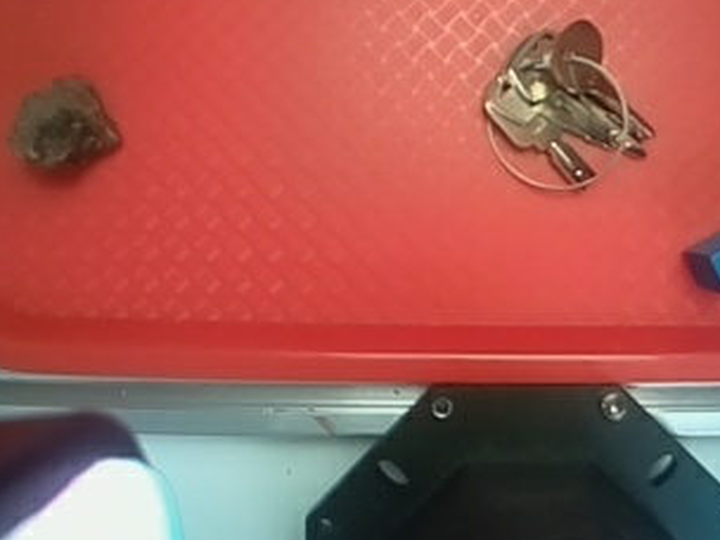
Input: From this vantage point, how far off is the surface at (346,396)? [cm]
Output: 30.3 cm
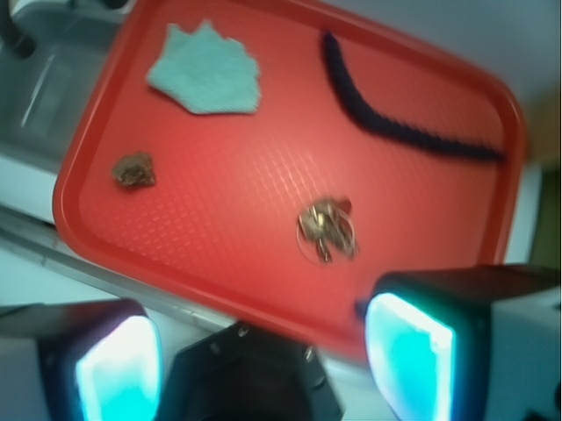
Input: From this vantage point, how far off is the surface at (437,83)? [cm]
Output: 29.5 cm
